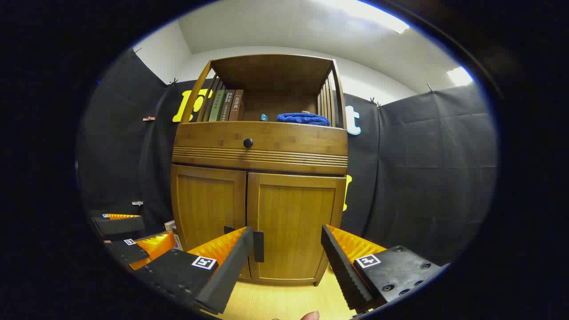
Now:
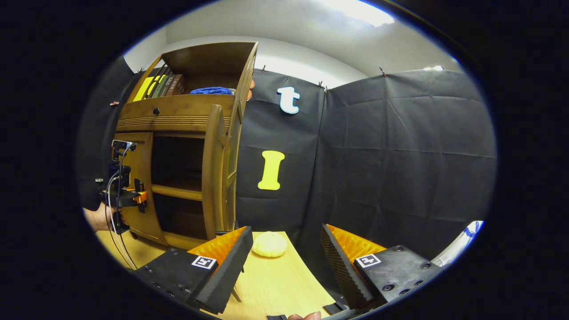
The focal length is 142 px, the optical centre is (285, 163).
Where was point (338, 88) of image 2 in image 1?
[390, 105]
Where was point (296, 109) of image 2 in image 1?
[358, 130]
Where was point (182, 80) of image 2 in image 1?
[243, 96]
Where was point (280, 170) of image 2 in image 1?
[348, 191]
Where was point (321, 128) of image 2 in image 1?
[380, 147]
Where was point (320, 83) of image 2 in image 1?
[372, 99]
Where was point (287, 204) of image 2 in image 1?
[352, 223]
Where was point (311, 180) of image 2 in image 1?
[373, 198]
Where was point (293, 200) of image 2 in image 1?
[356, 219]
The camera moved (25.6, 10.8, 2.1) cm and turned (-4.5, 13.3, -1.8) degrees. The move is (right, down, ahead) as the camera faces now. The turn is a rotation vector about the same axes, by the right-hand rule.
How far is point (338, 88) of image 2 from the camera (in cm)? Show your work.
Match in image 1: (390, 105)
Lens distortion: too large to triangulate
Depth by eye ≈ 103.1 cm
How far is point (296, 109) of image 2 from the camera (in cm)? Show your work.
Match in image 1: (358, 130)
Lens distortion: too large to triangulate
Depth by eye ≈ 104.3 cm
